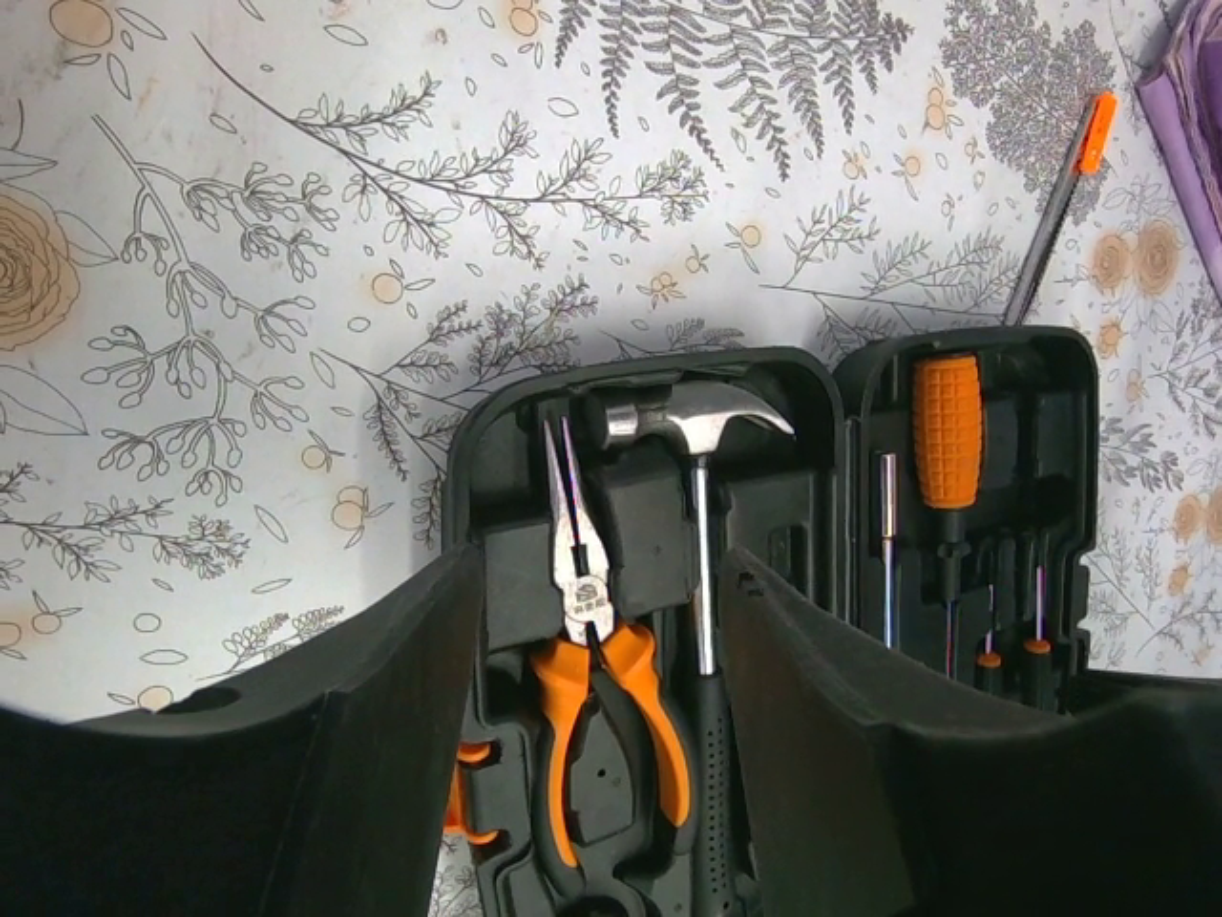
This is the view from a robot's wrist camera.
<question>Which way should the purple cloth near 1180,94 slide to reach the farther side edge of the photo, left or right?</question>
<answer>left</answer>
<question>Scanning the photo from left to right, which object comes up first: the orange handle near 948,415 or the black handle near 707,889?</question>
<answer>the black handle</answer>
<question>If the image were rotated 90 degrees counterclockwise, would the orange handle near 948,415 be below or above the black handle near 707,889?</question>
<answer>above</answer>
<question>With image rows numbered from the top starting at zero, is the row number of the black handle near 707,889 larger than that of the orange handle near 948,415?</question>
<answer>yes</answer>
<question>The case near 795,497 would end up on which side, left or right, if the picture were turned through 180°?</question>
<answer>left</answer>
